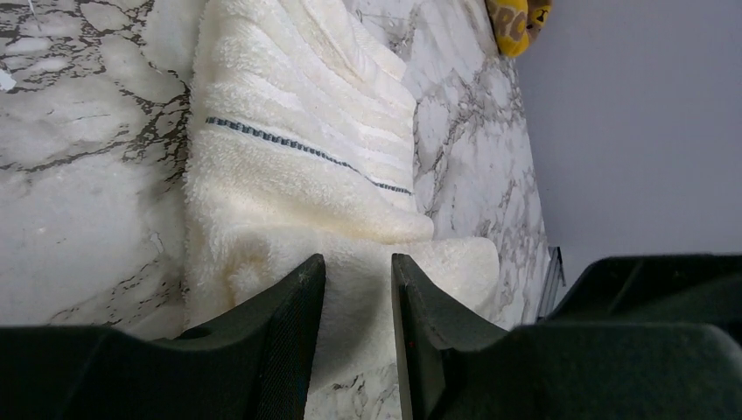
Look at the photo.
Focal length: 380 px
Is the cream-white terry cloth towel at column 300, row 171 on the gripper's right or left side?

left

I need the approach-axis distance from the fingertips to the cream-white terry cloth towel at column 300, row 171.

2.2 cm

